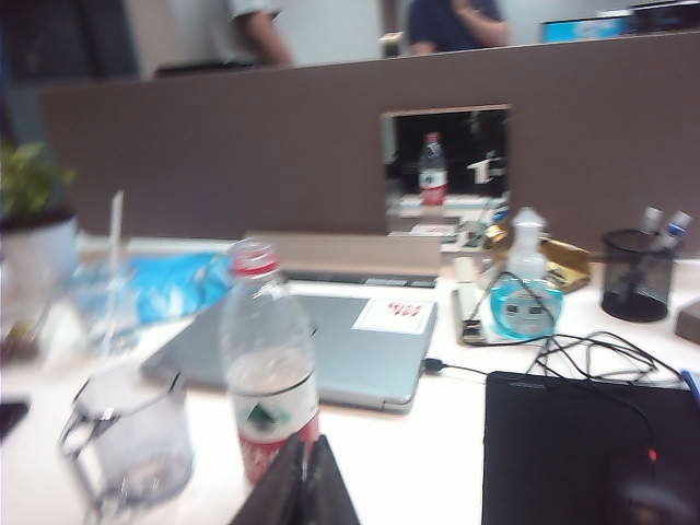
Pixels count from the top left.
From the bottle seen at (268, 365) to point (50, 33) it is 2721 millimetres.
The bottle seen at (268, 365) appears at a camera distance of 337 millimetres.
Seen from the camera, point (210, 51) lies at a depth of 2589 millimetres.
